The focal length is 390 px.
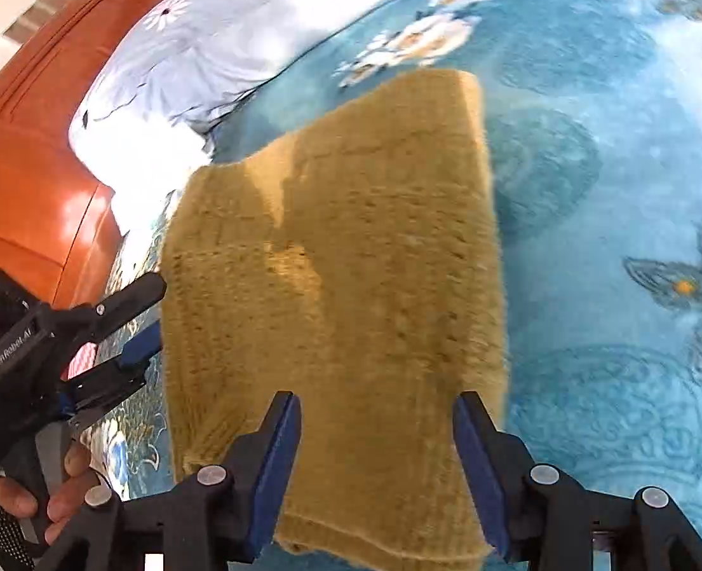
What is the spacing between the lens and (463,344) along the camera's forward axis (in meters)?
0.135

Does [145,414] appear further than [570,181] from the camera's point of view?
Yes

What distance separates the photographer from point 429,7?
33.3 centimetres

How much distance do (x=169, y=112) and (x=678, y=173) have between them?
0.705 m

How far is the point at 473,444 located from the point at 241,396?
5.54 inches

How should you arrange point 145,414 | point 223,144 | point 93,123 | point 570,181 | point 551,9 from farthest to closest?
point 93,123
point 223,144
point 145,414
point 551,9
point 570,181

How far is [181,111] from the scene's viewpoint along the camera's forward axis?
0.585 metres

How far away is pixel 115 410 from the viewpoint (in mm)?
464

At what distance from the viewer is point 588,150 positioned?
16.4 cm

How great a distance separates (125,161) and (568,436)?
85.0cm

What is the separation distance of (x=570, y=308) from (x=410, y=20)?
356 mm

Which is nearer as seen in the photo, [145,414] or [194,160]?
[145,414]

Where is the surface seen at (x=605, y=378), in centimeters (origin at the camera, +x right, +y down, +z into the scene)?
(9.9, 3.6, 12.6)

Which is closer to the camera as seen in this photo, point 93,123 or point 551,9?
point 551,9

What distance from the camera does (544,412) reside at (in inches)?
5.40

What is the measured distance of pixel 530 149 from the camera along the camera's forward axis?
19.0cm

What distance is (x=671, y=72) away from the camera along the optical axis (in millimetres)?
137

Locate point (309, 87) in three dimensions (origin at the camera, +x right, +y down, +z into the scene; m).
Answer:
(-0.054, -0.242, 0.434)

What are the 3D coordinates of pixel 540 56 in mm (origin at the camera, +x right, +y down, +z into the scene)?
(124, -157, 207)

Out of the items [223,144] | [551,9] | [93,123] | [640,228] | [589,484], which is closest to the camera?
[589,484]

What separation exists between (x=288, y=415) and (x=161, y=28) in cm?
97.5

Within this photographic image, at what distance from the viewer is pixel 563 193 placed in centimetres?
16.7

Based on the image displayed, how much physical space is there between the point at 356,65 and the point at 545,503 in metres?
0.426
